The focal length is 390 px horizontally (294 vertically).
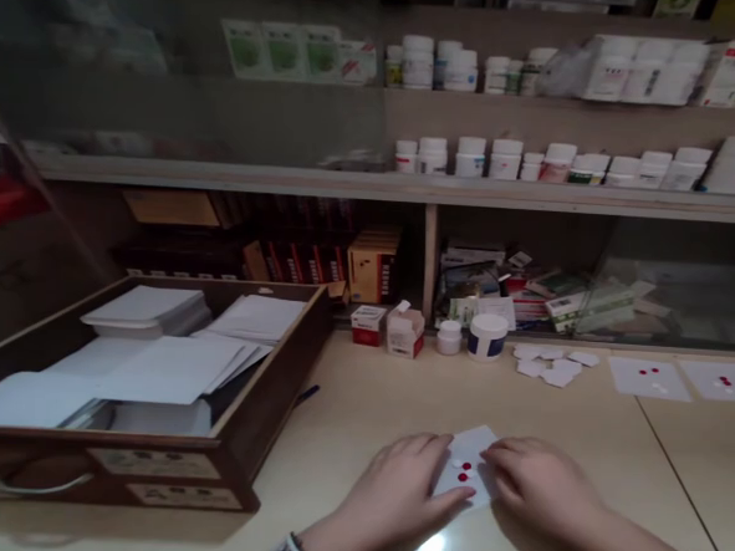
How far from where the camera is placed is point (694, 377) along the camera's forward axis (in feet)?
1.579

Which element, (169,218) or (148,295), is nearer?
(148,295)

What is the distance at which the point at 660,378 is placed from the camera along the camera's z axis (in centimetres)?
48.8

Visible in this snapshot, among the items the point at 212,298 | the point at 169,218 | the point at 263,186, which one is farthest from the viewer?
the point at 169,218

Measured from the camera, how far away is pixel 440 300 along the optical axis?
68.5cm

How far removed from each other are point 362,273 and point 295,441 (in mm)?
364

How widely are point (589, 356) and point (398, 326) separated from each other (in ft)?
0.992

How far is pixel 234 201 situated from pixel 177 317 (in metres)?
0.285

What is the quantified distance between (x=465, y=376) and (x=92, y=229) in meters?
0.608

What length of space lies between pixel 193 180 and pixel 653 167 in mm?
559

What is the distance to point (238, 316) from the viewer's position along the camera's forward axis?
589mm

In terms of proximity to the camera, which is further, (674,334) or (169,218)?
(169,218)

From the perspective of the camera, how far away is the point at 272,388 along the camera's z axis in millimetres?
433

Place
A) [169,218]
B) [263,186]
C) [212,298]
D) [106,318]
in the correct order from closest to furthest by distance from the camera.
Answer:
[263,186], [106,318], [212,298], [169,218]

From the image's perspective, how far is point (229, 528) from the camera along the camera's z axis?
1.179ft

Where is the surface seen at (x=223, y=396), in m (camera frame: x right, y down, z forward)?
(-0.145, 0.170, 0.430)

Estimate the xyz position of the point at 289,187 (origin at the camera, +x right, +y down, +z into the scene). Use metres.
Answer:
(-0.087, -0.137, 0.519)

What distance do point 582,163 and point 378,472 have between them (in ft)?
1.618

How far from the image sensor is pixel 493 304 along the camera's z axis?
0.632 metres

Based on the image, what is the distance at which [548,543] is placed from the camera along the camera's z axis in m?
0.274

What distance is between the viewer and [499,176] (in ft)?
1.592

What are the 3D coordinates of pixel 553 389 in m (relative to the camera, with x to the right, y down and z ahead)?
(0.255, 0.208, 0.486)
